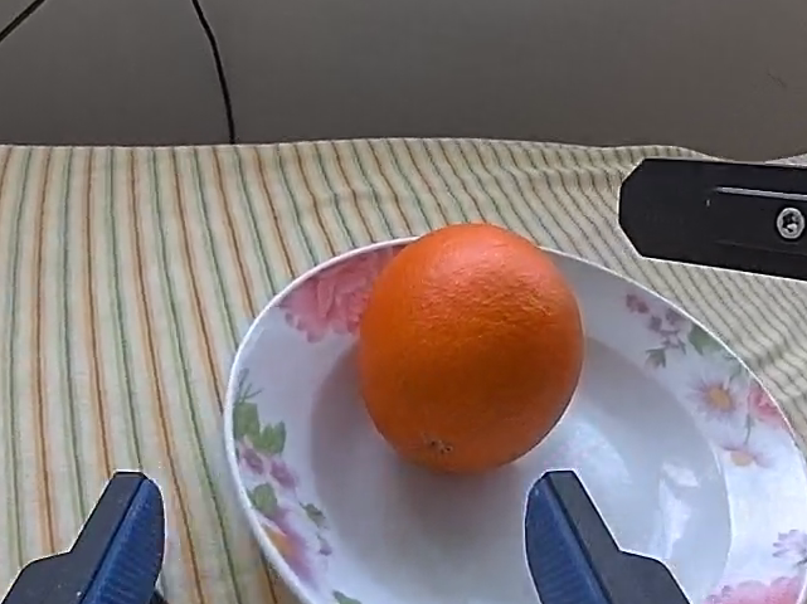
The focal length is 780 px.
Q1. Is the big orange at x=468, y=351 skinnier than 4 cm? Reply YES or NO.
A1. NO

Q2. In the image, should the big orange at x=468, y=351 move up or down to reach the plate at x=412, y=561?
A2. Down

